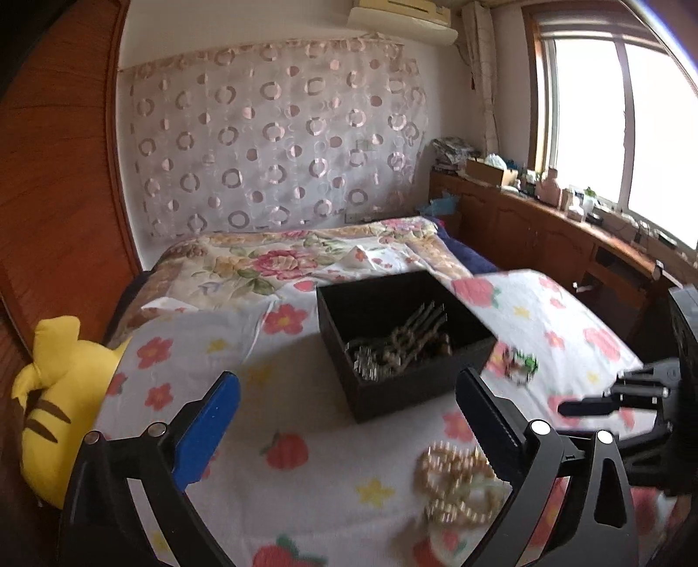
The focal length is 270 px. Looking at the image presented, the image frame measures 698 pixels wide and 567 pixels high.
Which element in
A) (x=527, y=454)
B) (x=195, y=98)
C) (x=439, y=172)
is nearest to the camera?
(x=527, y=454)

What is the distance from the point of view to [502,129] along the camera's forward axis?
1.58 metres

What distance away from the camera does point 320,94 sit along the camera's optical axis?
1.51 meters

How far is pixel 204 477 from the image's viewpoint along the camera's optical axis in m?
0.15

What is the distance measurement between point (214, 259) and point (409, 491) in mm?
1091

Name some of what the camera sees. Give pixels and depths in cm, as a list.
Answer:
- pearls [457,484]: 14.7 cm

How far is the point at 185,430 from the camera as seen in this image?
0.201 feet

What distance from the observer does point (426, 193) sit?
2.14 metres

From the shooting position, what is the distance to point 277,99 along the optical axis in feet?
4.77

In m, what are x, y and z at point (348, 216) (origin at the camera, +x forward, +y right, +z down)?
(2.096, -0.001, -0.649)

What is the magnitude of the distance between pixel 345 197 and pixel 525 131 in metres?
1.54

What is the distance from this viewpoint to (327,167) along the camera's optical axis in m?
1.84

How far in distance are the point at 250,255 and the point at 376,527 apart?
3.637ft

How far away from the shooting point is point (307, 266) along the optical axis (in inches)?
40.03

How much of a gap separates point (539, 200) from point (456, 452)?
1.80m

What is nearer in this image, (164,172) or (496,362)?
(496,362)

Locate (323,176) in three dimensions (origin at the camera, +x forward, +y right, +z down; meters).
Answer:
(1.869, -0.190, -0.899)

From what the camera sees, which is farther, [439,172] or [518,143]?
[439,172]
